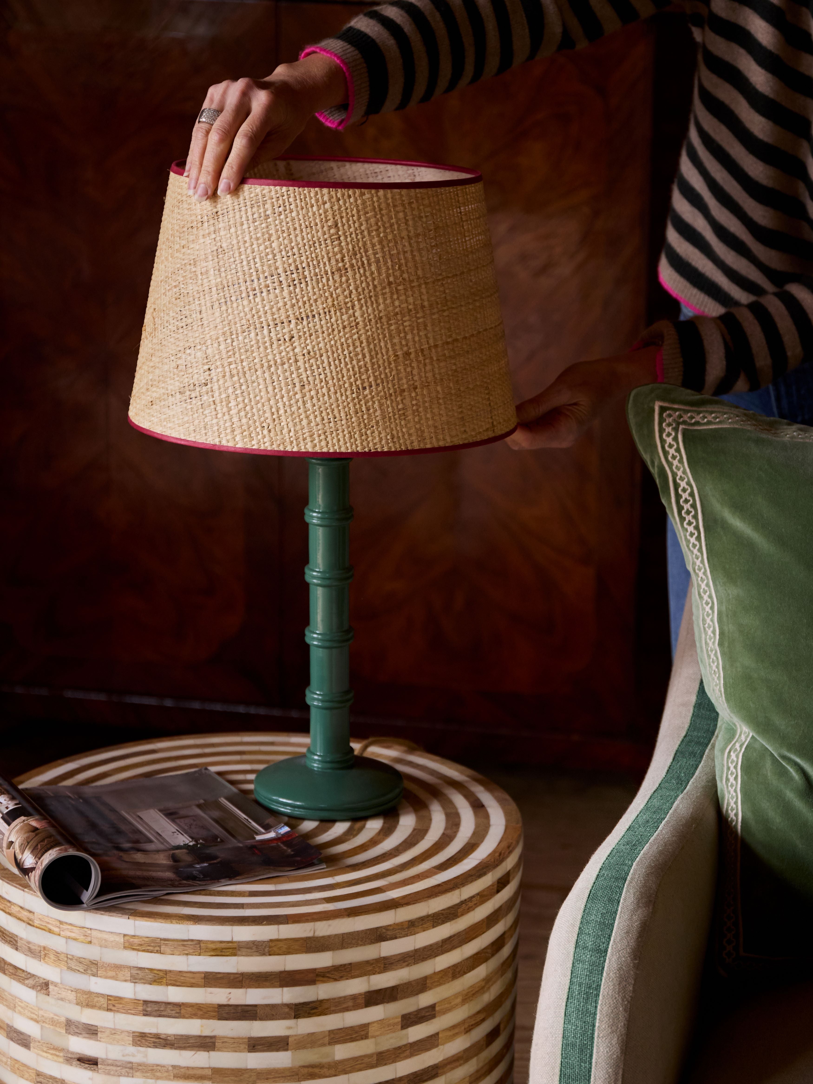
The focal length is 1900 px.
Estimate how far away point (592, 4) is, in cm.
204.7
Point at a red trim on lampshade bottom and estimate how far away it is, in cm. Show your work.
Pixel: (319, 454)
Opposite edges: (133, 428), (514, 431)
Apparent size = √((514 − 133)² + (431 − 428)²) = 381 px
Actual size ≈ 33.1 cm
Distance from the camera = focal length × actual size ÷ apparent size = 1900 × 33.1 ÷ 381 = 165.1 cm
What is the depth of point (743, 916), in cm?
167.5
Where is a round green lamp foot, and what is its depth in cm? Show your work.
Pixel: (329, 789)
Opposite edges: (254, 789), (402, 789)
Apparent size = 402 − 254 = 148 px
Actual size ≈ 14.2 cm
Distance from the camera = focal length × actual size ÷ apparent size = 1900 × 14.2 ÷ 148 = 182.3 cm
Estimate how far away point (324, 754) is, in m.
1.852
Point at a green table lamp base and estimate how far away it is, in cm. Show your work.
Pixel: (329, 676)
Opposite edges: (329, 459), (329, 820)
Apparent size = 820 − 459 = 361 px
Actual size ≈ 34.9 cm
Distance from the camera = focal length × actual size ÷ apparent size = 1900 × 34.9 ÷ 361 = 183.7 cm
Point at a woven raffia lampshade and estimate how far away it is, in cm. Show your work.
Pixel: (325, 314)
Opposite edges: (143, 331), (498, 301)
Apparent size = √((498 − 143)² + (331 − 301)²) = 356 px
Actual size ≈ 30.5 cm
Distance from the camera = focal length × actual size ÷ apparent size = 1900 × 30.5 ÷ 356 = 162.8 cm
